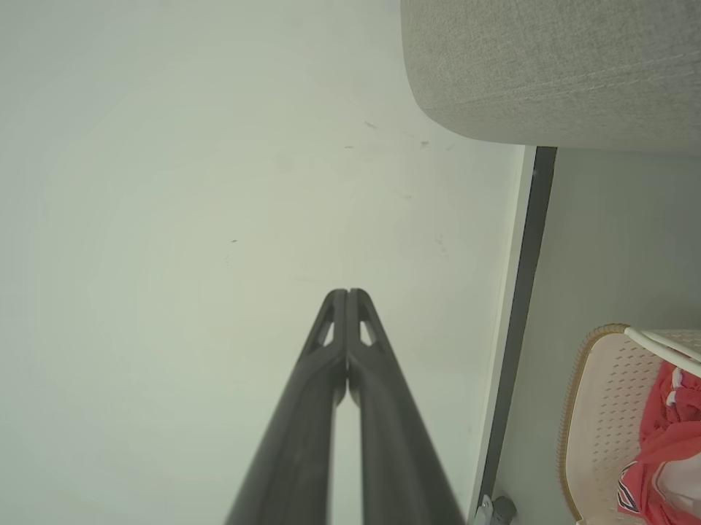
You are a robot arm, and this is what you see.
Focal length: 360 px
> Is the camera closer to the spot at (x=272, y=84) than to the spot at (x=193, y=413)? True or false?
true
> Checking: how far is the spot at (x=577, y=288) from my camera right now?
683 millimetres
> Estimate the camera's range to the spot at (x=154, y=71).
577 millimetres
> What's the depth of the spot at (x=196, y=247) in this frame?
665 millimetres
> Give the depth of the spot at (x=371, y=201) relative to the camera.
696 millimetres
> What is the Euclidean distance between the spot at (x=51, y=206) and the spot at (x=196, y=247)?
236 millimetres
> Say the depth of the spot at (x=51, y=206).
609 millimetres
